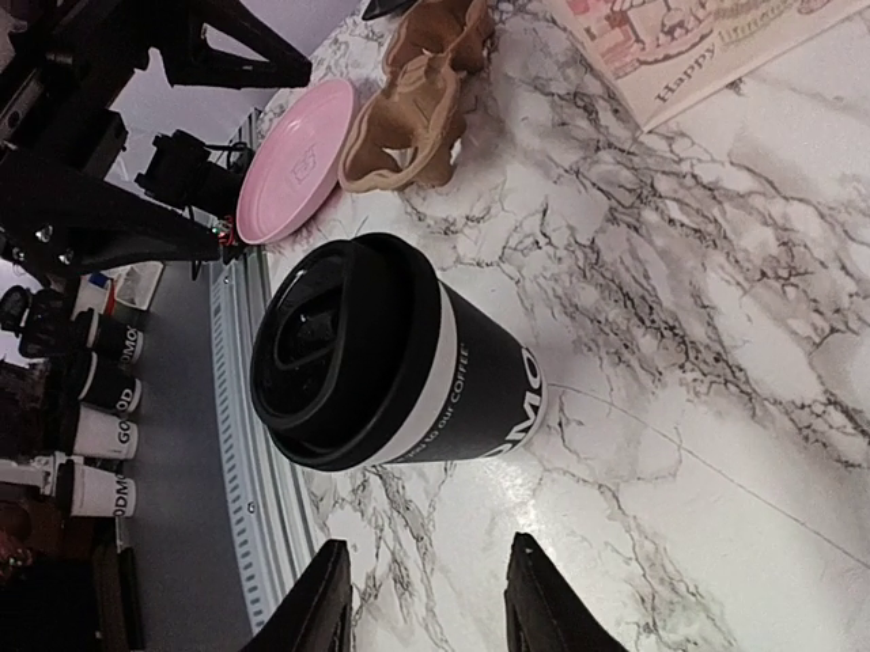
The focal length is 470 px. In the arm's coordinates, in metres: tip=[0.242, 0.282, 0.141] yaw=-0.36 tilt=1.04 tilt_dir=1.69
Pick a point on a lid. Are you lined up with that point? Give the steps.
Lid: at (345, 342)
Going straight down, the gripper lands at: (604, 527)
Error right in the picture ≈ -0.027 m
Error up in the picture ≈ 0.058 m
Picture right, in the arm's axes = (cos(yaw), sin(yaw)) = (cos(-0.36), sin(-0.36)) = (0.936, -0.352)
Picture up, in the arm's axes = (-sin(yaw), cos(yaw)) = (0.352, 0.936)
Move = error right × picture right + error up × picture up = -0.027 × (0.936, -0.352) + 0.058 × (0.352, 0.936) = (-0.005, 0.064) m
New position = tip + move = (0.242, 0.282) + (-0.005, 0.064) = (0.237, 0.346) m
Length of the move = √((-0.005)² + 0.064²) = 0.064 m
Lined up (within 0.02 m)? 0.064 ≥ 0.02, so no
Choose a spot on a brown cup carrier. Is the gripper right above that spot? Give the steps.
Brown cup carrier: at (412, 121)
Going straight down, the gripper lands at: (604, 527)
Error right in the picture ≈ -0.095 m
Error up in the picture ≈ 0.297 m
Picture right, in the arm's axes = (cos(yaw), sin(yaw)) = (cos(-0.36), sin(-0.36)) = (0.936, -0.352)
Picture up, in the arm's axes = (-sin(yaw), cos(yaw)) = (0.352, 0.936)
Move = error right × picture right + error up × picture up = -0.095 × (0.936, -0.352) + 0.297 × (0.352, 0.936) = (0.016, 0.311) m
New position = tip + move = (0.242, 0.282) + (0.016, 0.311) = (0.258, 0.593) m
Length of the move = √(0.016² + 0.311²) = 0.311 m
Lined up (within 0.02 m)? 0.311 ≥ 0.02, so no
